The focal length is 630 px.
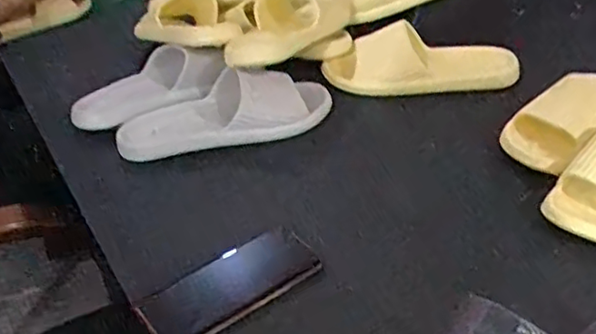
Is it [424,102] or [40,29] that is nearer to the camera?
[424,102]

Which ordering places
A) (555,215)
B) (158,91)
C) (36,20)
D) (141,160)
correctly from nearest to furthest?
(555,215) → (141,160) → (158,91) → (36,20)

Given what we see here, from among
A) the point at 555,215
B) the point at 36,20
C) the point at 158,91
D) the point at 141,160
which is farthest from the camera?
the point at 36,20

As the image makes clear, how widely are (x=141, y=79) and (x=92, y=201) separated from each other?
204 mm

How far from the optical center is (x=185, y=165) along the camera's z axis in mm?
801

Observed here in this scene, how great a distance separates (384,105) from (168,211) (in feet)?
1.080

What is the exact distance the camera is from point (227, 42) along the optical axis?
0.856m

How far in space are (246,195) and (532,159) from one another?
37.9 centimetres

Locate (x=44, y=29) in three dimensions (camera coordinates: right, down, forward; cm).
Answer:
(-63.0, -34.1, 156.9)

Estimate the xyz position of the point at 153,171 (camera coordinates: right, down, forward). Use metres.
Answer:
(-0.184, 0.006, 0.810)

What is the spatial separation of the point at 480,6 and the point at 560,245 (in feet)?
1.860

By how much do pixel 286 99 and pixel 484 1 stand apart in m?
0.442

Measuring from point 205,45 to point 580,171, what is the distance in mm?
510

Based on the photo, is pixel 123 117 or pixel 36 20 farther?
pixel 36 20

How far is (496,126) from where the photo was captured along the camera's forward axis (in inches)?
29.37

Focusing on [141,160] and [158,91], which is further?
[158,91]

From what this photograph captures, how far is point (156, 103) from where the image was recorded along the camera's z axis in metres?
0.863

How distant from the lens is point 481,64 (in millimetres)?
859

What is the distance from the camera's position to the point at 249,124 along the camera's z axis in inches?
29.97

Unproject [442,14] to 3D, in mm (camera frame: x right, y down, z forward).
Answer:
(239, -253, 1045)

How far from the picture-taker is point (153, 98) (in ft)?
2.914

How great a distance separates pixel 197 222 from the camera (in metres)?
0.900

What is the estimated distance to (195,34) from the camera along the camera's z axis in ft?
2.756
